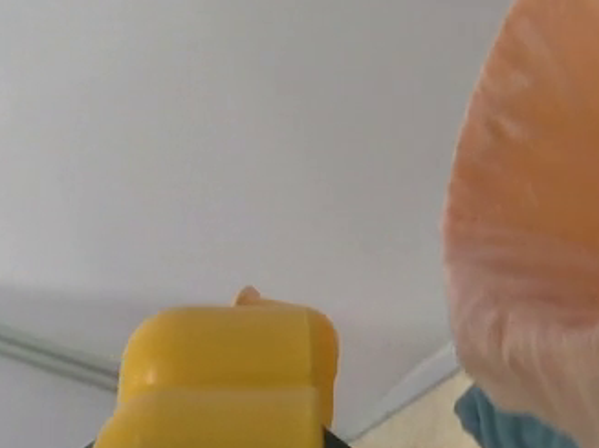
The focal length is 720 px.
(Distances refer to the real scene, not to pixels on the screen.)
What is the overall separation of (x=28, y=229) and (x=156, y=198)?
17.4 cm

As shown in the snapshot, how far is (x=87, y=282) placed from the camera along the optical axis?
0.83 metres

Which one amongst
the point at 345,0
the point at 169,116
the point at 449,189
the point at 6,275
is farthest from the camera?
the point at 6,275

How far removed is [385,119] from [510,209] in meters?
0.24

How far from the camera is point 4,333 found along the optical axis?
0.94 m

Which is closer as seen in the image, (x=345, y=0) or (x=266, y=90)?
(x=345, y=0)

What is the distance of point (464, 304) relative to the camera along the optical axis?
0.29m

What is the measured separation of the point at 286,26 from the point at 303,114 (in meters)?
0.08

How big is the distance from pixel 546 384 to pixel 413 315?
1.814 ft

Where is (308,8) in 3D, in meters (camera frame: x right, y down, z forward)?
(0.006, -0.149, 0.510)

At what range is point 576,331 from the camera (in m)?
0.22

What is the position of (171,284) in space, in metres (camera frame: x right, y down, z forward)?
(-0.147, 0.069, 0.811)

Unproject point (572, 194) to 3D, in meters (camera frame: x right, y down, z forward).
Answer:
(0.130, -0.013, 0.354)

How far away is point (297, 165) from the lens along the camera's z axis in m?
0.64

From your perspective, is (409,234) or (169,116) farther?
(409,234)

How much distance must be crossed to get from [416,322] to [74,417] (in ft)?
1.60

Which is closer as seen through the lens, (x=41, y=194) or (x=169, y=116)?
(x=169, y=116)

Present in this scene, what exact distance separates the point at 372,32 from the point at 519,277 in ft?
0.85

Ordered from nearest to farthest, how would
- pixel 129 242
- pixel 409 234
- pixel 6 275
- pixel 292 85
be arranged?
pixel 292 85, pixel 409 234, pixel 129 242, pixel 6 275

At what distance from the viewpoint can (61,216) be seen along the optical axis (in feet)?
2.44

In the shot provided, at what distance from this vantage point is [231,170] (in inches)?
25.77

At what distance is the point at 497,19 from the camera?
494 millimetres

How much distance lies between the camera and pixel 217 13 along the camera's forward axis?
526mm
